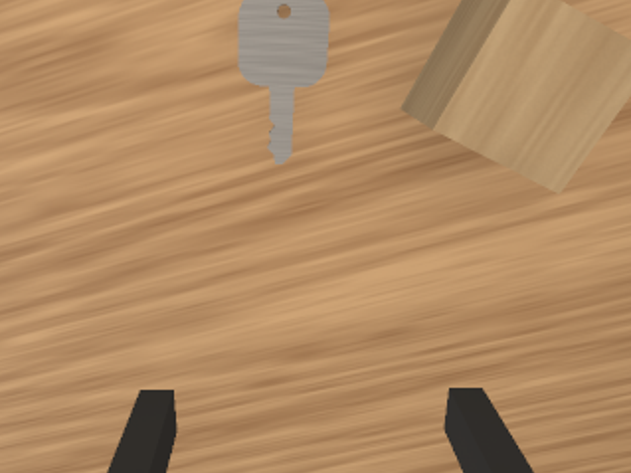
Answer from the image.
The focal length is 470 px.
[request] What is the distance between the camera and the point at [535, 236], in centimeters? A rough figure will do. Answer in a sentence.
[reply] The point at [535, 236] appears at a camera distance of 17 cm.
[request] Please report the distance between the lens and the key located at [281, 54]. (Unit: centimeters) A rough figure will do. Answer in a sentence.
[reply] The depth of the key located at [281, 54] is 14 cm.
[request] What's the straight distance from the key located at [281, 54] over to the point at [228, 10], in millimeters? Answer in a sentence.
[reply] The distance separating the key located at [281, 54] and the point at [228, 10] is roughly 21 mm.
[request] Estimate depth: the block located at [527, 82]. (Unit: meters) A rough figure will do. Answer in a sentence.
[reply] Seen from the camera, the block located at [527, 82] lies at a depth of 0.11 m.
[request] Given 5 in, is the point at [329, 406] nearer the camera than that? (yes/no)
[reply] no
